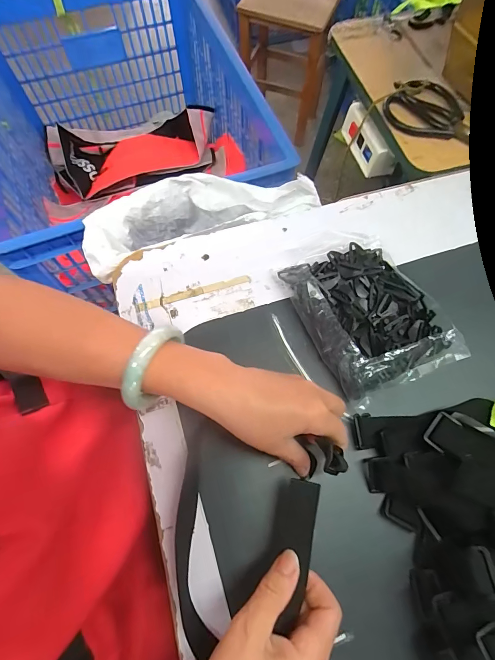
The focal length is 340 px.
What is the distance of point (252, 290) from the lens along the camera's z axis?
1.285 feet

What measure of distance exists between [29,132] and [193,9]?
1.965ft

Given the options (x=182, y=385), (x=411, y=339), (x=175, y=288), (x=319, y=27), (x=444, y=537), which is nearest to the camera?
(x=182, y=385)

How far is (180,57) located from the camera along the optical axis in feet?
3.711

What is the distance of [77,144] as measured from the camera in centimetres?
106.7

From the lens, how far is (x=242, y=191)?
0.581 metres

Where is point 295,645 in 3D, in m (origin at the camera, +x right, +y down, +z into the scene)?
(0.031, 0.208, 0.223)

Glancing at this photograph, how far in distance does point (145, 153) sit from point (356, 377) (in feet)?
3.271

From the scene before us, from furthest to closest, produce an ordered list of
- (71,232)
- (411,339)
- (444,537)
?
1. (71,232)
2. (411,339)
3. (444,537)

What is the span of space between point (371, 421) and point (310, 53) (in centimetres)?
137.0

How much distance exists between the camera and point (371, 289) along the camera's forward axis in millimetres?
366

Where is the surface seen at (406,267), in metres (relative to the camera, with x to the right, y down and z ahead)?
(0.192, -0.076, 0.409)

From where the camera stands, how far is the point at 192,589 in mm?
320

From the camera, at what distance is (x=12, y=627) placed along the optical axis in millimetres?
214

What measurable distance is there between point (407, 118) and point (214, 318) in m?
0.414

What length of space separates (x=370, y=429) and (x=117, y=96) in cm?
129.6

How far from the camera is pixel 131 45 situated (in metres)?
1.019

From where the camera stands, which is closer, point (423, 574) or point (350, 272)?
point (423, 574)

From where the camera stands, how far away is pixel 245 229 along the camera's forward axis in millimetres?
423

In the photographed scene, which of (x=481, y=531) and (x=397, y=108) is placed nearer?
(x=481, y=531)

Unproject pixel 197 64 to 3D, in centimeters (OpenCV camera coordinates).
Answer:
(-15.1, -80.8, 103.1)

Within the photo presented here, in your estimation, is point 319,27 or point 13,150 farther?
point 319,27

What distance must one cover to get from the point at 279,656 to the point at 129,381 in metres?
0.205
